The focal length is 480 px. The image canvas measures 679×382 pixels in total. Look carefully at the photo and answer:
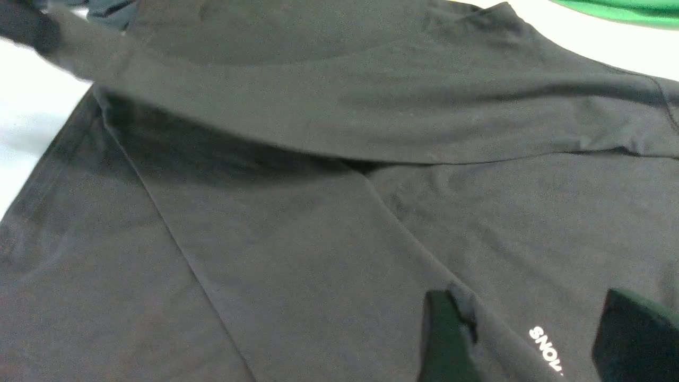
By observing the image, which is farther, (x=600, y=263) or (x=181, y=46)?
(x=181, y=46)

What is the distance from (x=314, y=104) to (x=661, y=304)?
330 mm

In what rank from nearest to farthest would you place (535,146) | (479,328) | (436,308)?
(436,308) < (479,328) < (535,146)

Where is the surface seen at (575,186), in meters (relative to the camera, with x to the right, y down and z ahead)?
(0.184, -0.011, 0.394)

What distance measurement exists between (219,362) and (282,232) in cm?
11.2

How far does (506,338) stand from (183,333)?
0.24 meters

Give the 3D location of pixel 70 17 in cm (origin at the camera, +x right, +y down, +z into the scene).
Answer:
(-21.0, -13.8, 36.4)

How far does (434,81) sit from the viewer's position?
46.0 centimetres

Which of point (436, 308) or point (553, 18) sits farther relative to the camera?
point (553, 18)

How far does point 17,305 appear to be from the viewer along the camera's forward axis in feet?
1.35

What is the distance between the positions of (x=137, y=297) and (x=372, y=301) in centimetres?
19.4

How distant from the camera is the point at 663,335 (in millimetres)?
90

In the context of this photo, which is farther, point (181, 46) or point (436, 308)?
point (181, 46)

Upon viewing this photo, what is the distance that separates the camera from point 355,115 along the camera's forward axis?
1.494 feet

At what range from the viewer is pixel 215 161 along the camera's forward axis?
0.45m

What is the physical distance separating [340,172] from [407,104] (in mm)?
94

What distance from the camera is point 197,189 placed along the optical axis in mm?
440

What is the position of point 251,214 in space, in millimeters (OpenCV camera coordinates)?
(-85, 13, 420)

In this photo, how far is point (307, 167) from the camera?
435 millimetres

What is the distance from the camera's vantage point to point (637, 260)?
0.36 meters

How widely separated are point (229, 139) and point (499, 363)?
1.004 ft

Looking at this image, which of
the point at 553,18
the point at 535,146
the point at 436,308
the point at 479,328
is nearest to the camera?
the point at 436,308

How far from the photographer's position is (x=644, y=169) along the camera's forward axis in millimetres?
392
